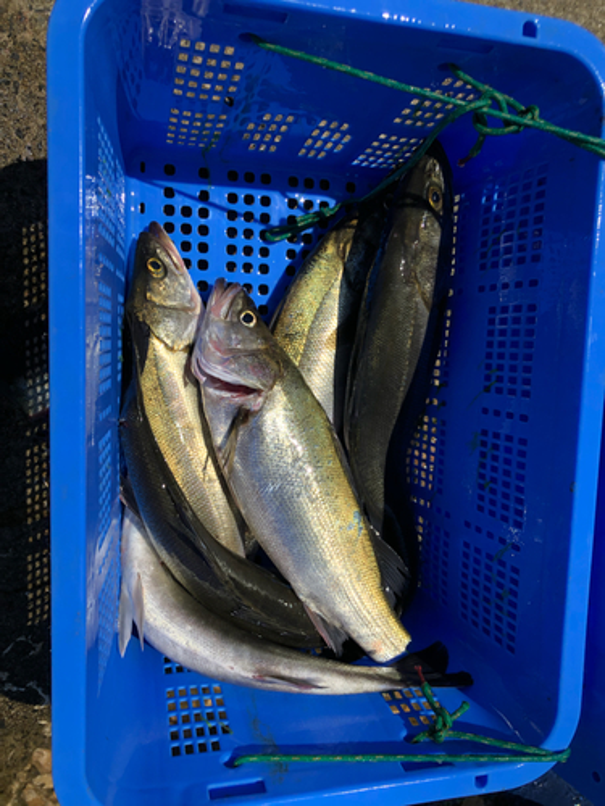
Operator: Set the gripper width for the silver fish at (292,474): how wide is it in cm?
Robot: 10.2 cm
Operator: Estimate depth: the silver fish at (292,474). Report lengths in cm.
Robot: 55.8 cm
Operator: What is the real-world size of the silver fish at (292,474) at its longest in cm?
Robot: 36.0 cm
